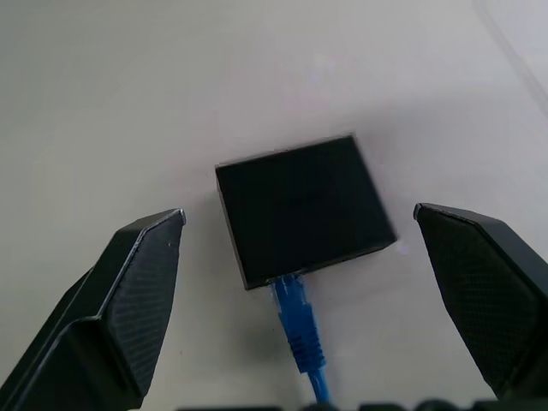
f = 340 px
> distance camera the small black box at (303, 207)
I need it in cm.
Roughly 11.5 cm.
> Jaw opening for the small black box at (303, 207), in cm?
Roughly 5.2 cm.
